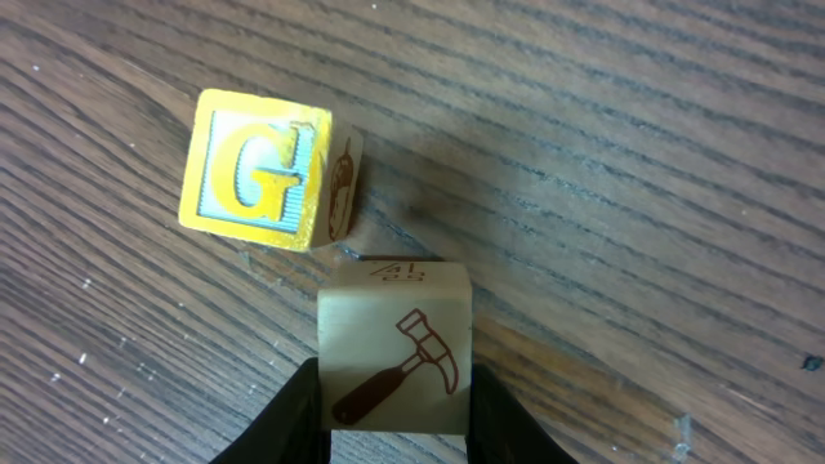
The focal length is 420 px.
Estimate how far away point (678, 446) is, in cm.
10.9
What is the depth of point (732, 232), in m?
0.106
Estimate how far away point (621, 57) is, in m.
0.107
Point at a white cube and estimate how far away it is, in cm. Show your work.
Pixel: (393, 303)
Edges: (320, 347), (471, 347)
Size in the image = 471 - 320 = 151 px
Physical size: about 3.0 cm
Distance = focal length * physical size / size in the image = 420 * 3.0 / 151 = 8.3 cm
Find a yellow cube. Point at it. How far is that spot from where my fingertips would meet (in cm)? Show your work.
Where the fingertips would meet: at (407, 383), depth: about 9.5 cm
Yellow cube: at (273, 161), depth: about 8.5 cm
Ahead = object depth - fingertip depth = 8.5 - 9.5 = -1.0 cm
Right of the fingertips: about -2.7 cm
Down from the fingertips: about -4.9 cm
Distance = sqrt(ahead^2 + right^2 + down^2) = sqrt((-1.0)^2 + (-2.7)^2 + (-4.9)^2) = 5.7 cm
